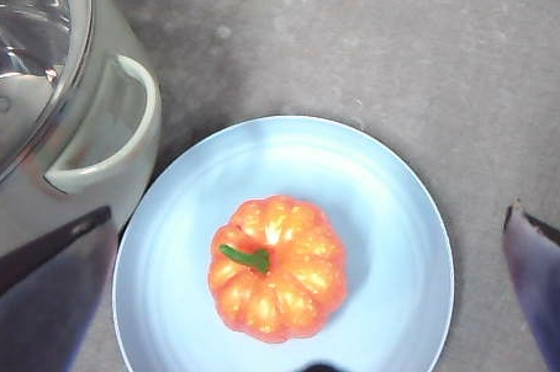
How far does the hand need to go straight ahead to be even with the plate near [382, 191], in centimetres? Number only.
20.8
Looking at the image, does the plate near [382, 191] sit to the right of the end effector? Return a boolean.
true
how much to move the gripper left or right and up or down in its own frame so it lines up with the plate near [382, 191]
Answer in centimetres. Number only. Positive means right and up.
[4.7, -10.8]
